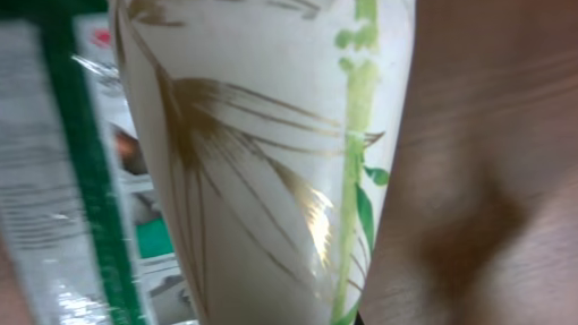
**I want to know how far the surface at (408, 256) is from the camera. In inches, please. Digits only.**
10.5

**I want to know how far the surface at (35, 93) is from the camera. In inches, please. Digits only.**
7.2

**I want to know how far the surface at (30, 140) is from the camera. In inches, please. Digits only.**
7.3

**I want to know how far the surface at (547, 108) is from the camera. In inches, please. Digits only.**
10.4

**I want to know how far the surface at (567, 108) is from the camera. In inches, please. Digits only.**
10.5

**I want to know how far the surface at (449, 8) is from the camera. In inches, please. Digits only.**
9.3

